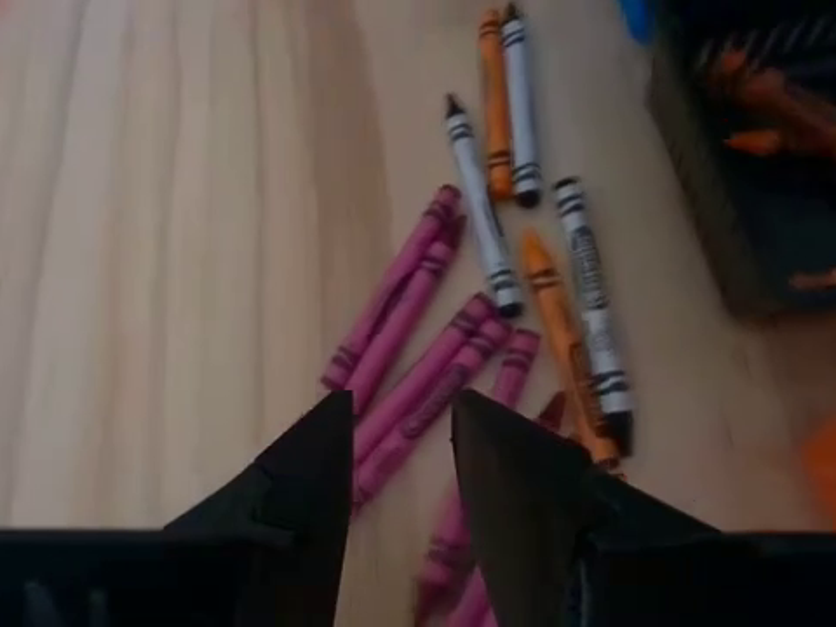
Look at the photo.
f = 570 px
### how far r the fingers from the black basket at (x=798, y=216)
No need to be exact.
Roughly 6 inches.

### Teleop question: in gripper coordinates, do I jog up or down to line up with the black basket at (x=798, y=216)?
Up.

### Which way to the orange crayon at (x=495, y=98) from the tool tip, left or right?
Right.

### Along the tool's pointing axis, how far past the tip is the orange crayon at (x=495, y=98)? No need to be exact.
Roughly 5 inches.

